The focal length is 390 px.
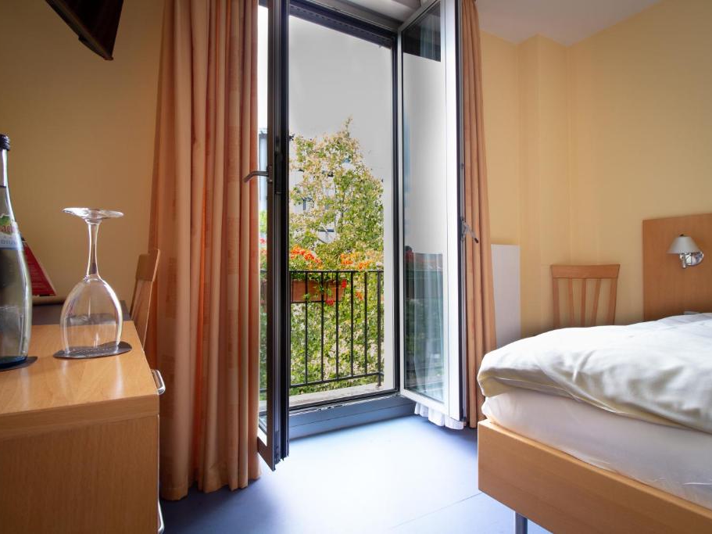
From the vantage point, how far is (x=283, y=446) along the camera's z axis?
5.43ft

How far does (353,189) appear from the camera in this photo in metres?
4.04

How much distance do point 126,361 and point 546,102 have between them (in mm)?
3429

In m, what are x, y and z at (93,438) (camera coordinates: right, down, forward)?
(-0.29, 0.19, 0.44)

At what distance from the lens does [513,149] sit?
3114 millimetres

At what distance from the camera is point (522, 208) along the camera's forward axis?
3119 millimetres

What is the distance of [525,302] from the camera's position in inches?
121

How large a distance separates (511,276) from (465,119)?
118 centimetres

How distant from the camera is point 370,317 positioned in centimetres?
392

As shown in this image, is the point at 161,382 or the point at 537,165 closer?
the point at 161,382

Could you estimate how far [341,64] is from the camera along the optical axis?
297 centimetres

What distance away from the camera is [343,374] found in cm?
375

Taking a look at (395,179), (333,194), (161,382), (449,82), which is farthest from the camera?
(333,194)

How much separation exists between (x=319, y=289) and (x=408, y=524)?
2.24 meters

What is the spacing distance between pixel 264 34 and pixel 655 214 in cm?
278

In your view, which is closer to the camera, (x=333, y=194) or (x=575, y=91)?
(x=575, y=91)

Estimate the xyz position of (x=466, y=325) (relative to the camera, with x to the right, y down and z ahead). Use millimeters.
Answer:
(687, 365, 2462)

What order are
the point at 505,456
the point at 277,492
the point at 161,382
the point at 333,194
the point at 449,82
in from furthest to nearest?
1. the point at 333,194
2. the point at 449,82
3. the point at 277,492
4. the point at 505,456
5. the point at 161,382

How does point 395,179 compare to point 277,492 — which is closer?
point 277,492

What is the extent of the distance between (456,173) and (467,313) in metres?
0.89

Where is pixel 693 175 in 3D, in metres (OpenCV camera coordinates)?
(2.19, -0.59, 2.57)

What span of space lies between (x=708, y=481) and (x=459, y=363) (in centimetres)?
143

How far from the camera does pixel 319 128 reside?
9.67ft
